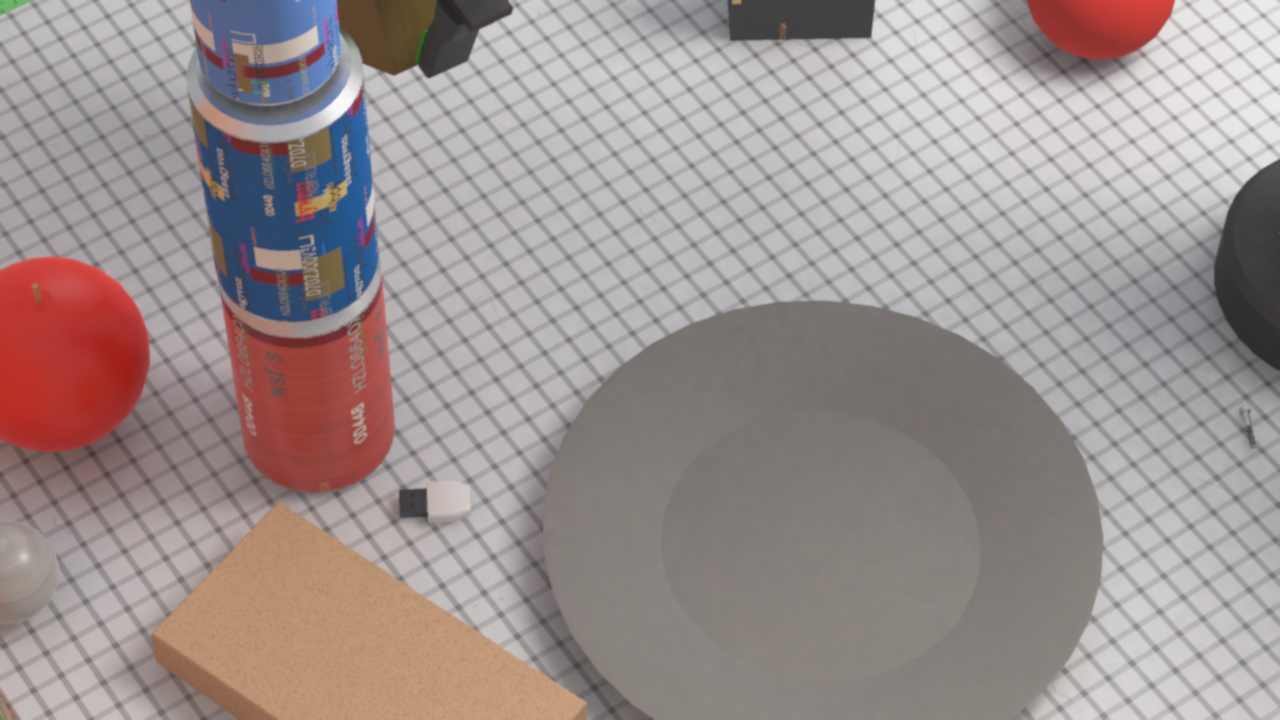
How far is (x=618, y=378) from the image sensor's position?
4.632 ft

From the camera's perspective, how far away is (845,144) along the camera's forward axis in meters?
1.513

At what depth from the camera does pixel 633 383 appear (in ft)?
4.633

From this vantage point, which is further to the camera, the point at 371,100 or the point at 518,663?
the point at 371,100

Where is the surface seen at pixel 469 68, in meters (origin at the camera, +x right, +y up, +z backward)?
(-0.081, 0.138, -1.537)

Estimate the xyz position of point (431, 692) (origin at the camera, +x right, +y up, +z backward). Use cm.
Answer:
(-8.4, -13.4, -131.2)

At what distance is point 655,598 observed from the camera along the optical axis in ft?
4.460

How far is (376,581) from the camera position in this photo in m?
1.342

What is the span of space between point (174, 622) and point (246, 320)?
0.130m

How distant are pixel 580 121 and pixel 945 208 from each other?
0.575ft

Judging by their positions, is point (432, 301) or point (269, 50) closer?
point (269, 50)

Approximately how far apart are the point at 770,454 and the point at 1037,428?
0.116 meters

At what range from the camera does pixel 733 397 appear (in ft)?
4.652

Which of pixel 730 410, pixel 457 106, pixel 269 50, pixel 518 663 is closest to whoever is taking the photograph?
pixel 269 50

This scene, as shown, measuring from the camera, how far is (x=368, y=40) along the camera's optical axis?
1.417 meters

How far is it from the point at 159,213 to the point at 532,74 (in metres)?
0.189

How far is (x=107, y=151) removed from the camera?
1505mm
